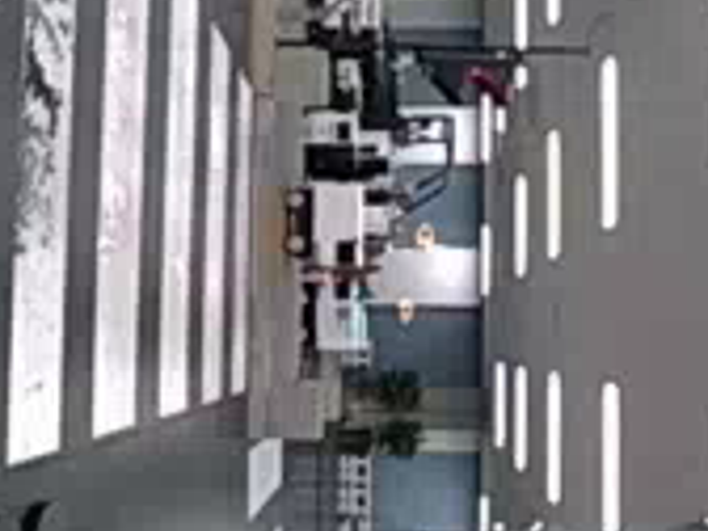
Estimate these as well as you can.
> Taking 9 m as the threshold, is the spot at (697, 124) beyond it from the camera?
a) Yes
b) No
b
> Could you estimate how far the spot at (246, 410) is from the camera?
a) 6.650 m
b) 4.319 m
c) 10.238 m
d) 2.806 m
a
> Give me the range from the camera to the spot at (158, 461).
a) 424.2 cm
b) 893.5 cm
a
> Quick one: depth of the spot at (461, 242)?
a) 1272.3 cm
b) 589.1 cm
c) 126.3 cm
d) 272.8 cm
a
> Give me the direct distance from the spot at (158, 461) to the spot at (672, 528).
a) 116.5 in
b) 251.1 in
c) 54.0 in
a
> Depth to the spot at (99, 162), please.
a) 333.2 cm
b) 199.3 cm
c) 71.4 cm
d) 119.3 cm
a
